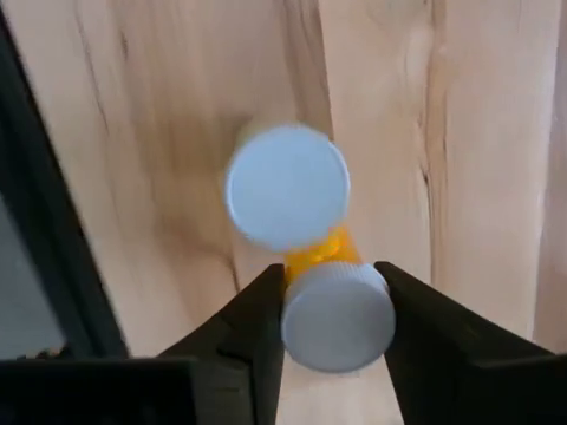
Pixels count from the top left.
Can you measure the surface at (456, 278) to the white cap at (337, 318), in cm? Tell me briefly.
roughly 10.4 cm
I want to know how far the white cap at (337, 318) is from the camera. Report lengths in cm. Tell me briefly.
The camera is 8.1 cm from the white cap at (337, 318).
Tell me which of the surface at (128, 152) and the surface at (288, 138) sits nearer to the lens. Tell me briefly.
The surface at (288, 138) is closer to the camera.
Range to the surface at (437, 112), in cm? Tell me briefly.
I'd estimate 13.7 cm.
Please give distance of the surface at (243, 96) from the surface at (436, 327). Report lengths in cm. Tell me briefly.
Approximately 9.3 cm.
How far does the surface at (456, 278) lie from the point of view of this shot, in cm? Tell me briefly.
Approximately 16.3 cm.
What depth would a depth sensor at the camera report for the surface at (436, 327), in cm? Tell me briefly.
I'd say 6.6 cm.
